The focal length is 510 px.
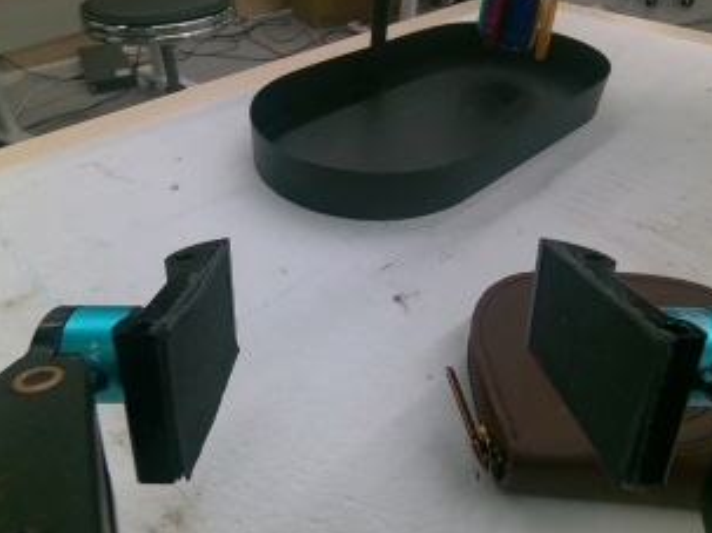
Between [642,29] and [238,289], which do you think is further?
[642,29]

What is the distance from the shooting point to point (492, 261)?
0.254 metres

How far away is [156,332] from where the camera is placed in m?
0.071

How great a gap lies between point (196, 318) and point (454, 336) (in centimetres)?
15.2

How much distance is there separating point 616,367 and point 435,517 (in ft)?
0.336

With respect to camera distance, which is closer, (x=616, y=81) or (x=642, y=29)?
(x=616, y=81)

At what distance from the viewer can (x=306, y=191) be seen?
275 millimetres

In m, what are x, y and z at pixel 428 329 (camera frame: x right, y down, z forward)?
(0.031, 0.027, 0.219)

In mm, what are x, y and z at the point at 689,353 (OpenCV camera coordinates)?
(45, 12, 71)

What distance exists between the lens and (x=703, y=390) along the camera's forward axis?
7.5 centimetres

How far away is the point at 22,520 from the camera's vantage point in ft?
0.146

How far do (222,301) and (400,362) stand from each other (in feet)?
0.402

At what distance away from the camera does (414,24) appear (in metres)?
0.568

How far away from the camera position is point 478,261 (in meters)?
0.254

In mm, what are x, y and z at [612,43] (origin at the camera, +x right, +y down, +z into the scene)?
(254, -222, 512)

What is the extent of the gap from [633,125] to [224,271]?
36.9cm

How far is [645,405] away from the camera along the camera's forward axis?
74 millimetres

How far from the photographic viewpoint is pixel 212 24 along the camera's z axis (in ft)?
3.318

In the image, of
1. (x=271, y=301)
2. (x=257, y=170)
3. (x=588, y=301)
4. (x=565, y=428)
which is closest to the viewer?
(x=588, y=301)

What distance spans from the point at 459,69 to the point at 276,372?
0.347 metres

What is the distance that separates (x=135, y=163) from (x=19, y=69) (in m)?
2.187

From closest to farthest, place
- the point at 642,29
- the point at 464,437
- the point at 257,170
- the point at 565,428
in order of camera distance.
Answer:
the point at 565,428
the point at 464,437
the point at 257,170
the point at 642,29
